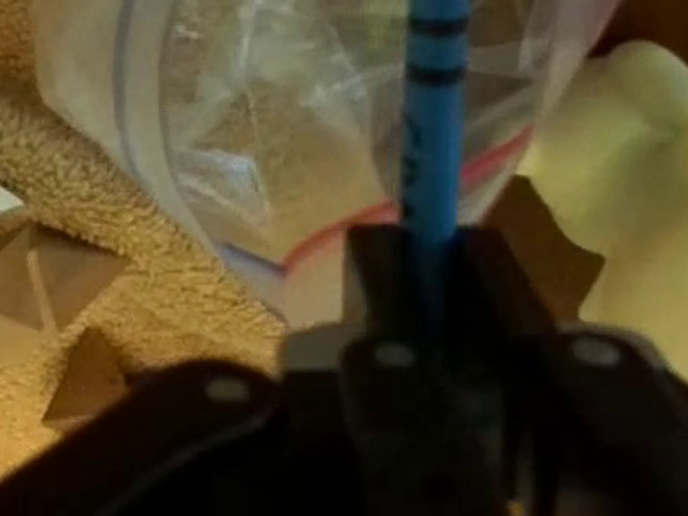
<question>Distance of the point at (289,395) from the lens in inches? No need to be exact.</question>
<answer>5 inches</answer>
<question>Find the depth of the point at (85,221). Use inches. No need to be exact.</question>
<answer>10 inches</answer>
<question>In three-dimensional space, how far apart are the point at (421,202) and the point at (85,221) in inches? No need to be exact.</question>
<answer>5 inches</answer>
<question>Can you tell how far the point at (477,469) is from the camera in inches? No need to be exact.</question>
<answer>4 inches</answer>
<question>From the viewpoint of this shot, is the point at (453,215) under 8 inches away? Reply YES or NO.</question>
<answer>YES</answer>
<question>How far is the point at (85,477) from the point at (453,215) in inches? No need to be exact.</question>
<answer>3 inches</answer>
<question>Looking at this photo, would you say the point at (421,202) is nearer to the camera than the point at (133,208)? Reply YES or NO.</question>
<answer>YES</answer>
<question>depth of the point at (85,477)
Use inches. No need to be exact.</question>
<answer>4 inches</answer>
